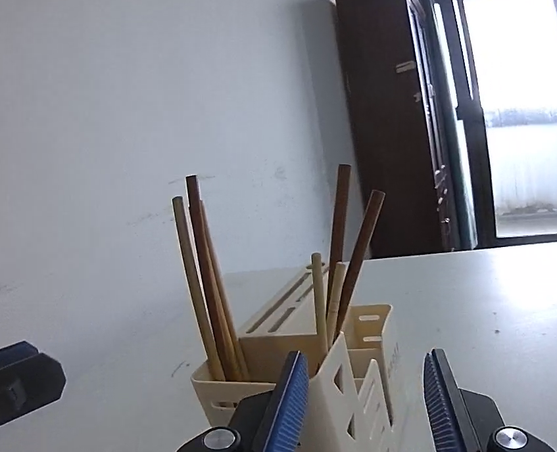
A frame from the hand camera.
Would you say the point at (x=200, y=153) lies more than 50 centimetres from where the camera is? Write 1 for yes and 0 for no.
1
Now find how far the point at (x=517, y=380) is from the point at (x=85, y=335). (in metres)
Roughly 0.738 metres
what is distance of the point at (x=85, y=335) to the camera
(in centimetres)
Roughly 71.5 centimetres
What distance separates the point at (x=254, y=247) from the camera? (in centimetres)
Roughly 127.6 centimetres
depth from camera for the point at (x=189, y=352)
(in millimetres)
Roughly 633 millimetres
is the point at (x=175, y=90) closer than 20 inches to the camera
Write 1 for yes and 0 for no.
0
